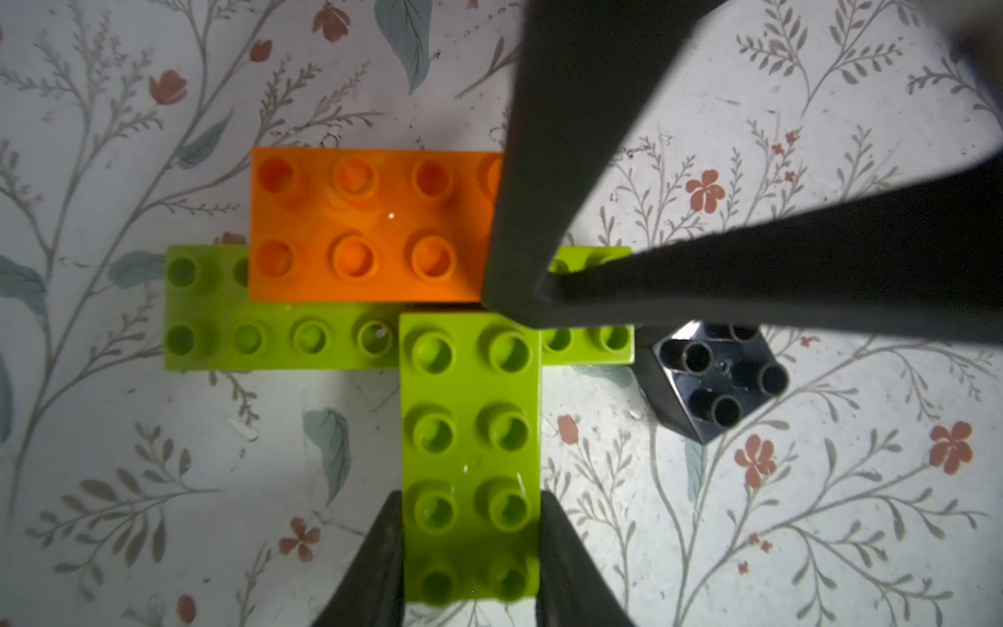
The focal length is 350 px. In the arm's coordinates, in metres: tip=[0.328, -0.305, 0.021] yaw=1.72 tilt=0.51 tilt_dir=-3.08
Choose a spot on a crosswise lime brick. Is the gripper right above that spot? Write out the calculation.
Crosswise lime brick: pixel (470, 424)
Where the gripper would land: (477, 508)
Error right in the picture ≈ -0.002 m
Error up in the picture ≈ 0.026 m
Picture right, in the arm's axes = (cos(yaw), sin(yaw)) = (cos(1.72), sin(1.72)) = (-0.149, 0.989)
Picture up, in the arm's axes = (-sin(yaw), cos(yaw)) = (-0.989, -0.149)
Move = error right × picture right + error up × picture up = -0.002 × (-0.149, 0.989) + 0.026 × (-0.989, -0.149) = (-0.025, -0.006) m
Target = tip + move = (0.328, -0.305) + (-0.025, -0.006) = (0.303, -0.311) m
Length of the move = √((-0.025)² + (-0.006)²) = 0.026 m
Lined up (within 0.02 m)? 0.026 ≥ 0.02, so no
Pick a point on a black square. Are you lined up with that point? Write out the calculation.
Black square: pixel (716, 373)
Where the gripper would land: (477, 508)
Error right in the picture ≈ 0.069 m
Error up in the picture ≈ 0.033 m
Picture right, in the arm's axes = (cos(yaw), sin(yaw)) = (cos(1.72), sin(1.72)) = (-0.149, 0.989)
Picture up, in the arm's axes = (-sin(yaw), cos(yaw)) = (-0.989, -0.149)
Move = error right × picture right + error up × picture up = 0.069 × (-0.149, 0.989) + 0.033 × (-0.989, -0.149) = (-0.043, 0.063) m
Target = tip + move = (0.328, -0.305) + (-0.043, 0.063) = (0.285, -0.242) m
Length of the move = √((-0.043)² + 0.063²) = 0.076 m
Lined up (within 0.02 m)? 0.076 ≥ 0.02, so no
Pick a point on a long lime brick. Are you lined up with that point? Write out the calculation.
Long lime brick: pixel (282, 337)
Where the gripper would land: (477, 508)
Error right in the picture ≈ -0.047 m
Error up in the picture ≈ 0.044 m
Picture right, in the arm's axes = (cos(yaw), sin(yaw)) = (cos(1.72), sin(1.72)) = (-0.149, 0.989)
Picture up, in the arm's axes = (-sin(yaw), cos(yaw)) = (-0.989, -0.149)
Move = error right × picture right + error up × picture up = -0.047 × (-0.149, 0.989) + 0.044 × (-0.989, -0.149) = (-0.037, -0.053) m
Target = tip + move = (0.328, -0.305) + (-0.037, -0.053) = (0.291, -0.358) m
Length of the move = √((-0.037)² + (-0.053)²) = 0.065 m
Lined up (within 0.02 m)? 0.065 ≥ 0.02, so no
